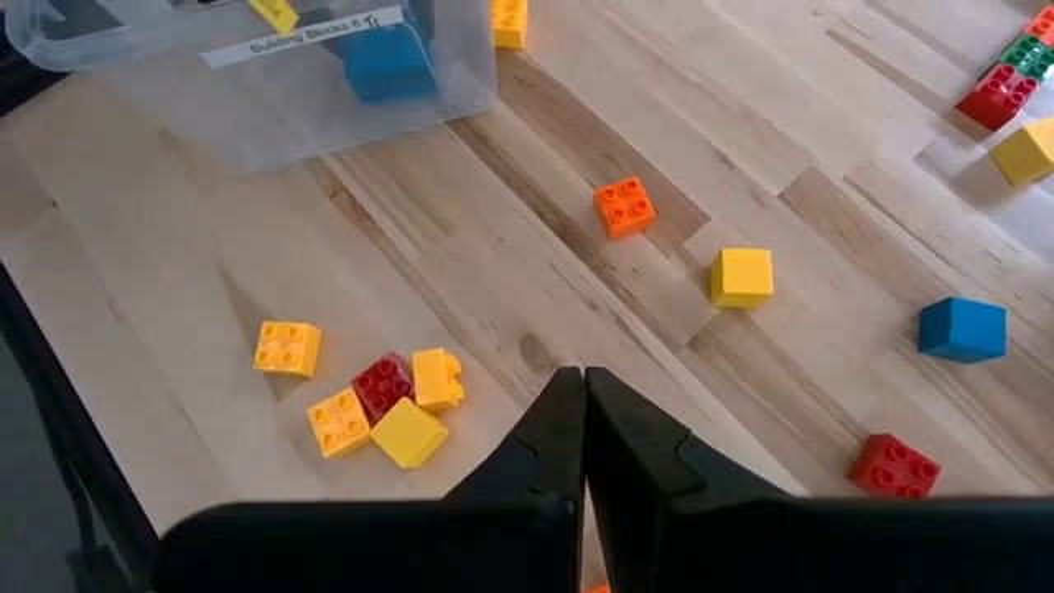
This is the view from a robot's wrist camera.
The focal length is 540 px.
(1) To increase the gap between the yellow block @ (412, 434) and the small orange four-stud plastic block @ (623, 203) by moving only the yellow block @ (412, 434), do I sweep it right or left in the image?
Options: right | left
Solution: left
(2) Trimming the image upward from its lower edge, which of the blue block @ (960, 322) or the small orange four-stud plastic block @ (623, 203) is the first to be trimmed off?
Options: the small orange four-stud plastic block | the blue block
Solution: the blue block
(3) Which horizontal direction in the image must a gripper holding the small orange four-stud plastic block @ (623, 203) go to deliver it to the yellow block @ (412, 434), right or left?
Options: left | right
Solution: left
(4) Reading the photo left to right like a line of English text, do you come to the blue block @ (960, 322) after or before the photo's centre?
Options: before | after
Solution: after
